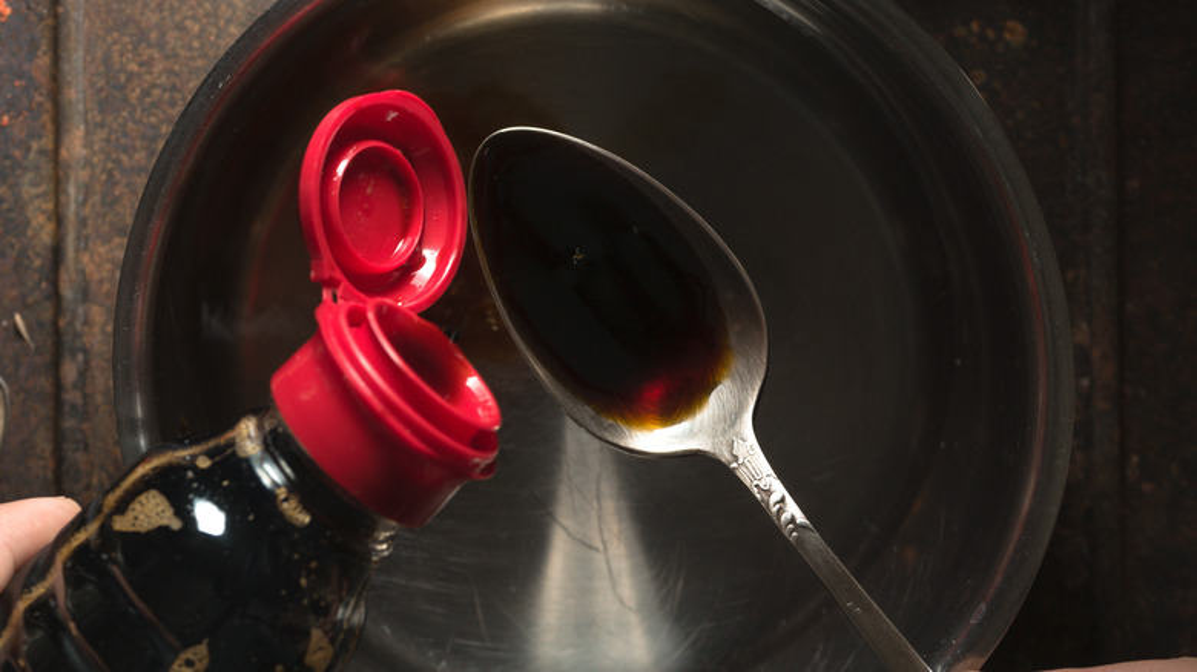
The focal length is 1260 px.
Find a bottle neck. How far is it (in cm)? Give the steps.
Position in the image: (316, 490)
Edges: (257, 418), (387, 554)
Span in pixels = sqrt((387 - 257)^2 + (554 - 418)^2) = 188 px
True span ≈ 2.9 cm
Distance from the camera = focal length * true span / span in pixels = 1260 * 2.9 / 188 = 19.4 cm
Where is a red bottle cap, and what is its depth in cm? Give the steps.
Position in the image: (372, 318)
Edges: (372, 94), (402, 523)
Span in pixels = sqrt((402 - 372)^2 + (523 - 94)^2) = 430 px
True span ≈ 6.9 cm
Distance from the camera = focal length * true span / span in pixels = 1260 * 6.9 / 430 = 20.2 cm
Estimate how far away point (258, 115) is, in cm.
25.8
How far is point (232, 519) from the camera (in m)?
0.20
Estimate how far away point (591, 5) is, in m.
0.28
